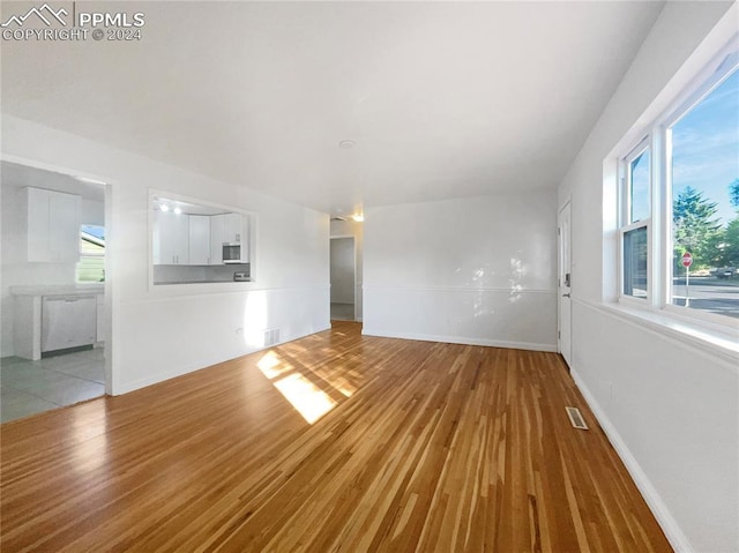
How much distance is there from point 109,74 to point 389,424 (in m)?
3.14

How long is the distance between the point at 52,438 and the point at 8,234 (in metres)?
3.89

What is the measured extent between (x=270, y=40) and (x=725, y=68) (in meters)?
2.11

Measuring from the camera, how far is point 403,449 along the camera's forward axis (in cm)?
207

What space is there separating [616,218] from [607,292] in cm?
60

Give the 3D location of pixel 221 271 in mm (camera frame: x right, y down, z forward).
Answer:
(-3117, -97, 6203)

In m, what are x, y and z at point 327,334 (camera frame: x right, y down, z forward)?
(-0.88, 1.20, 6.15)

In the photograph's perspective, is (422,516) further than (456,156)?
No

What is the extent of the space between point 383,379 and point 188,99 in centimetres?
319

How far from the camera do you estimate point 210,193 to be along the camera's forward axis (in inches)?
158

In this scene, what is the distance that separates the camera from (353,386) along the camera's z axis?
3.25m

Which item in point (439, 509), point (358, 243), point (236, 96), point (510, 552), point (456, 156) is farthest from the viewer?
point (358, 243)

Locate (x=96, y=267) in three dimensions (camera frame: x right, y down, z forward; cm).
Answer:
(-490, -17, 529)

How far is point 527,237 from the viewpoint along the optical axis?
188 inches

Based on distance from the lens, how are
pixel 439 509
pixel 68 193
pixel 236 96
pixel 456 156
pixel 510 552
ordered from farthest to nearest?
pixel 68 193 > pixel 456 156 > pixel 236 96 > pixel 439 509 > pixel 510 552

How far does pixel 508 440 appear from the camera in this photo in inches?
85.8

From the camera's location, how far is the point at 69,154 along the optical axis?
2734mm

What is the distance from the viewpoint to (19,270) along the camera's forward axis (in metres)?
4.36

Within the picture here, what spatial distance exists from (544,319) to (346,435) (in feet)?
12.7

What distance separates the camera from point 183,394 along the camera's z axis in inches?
120

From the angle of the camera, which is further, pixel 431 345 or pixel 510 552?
pixel 431 345

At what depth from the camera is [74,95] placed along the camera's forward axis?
6.91 feet

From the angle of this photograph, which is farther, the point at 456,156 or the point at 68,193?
the point at 68,193
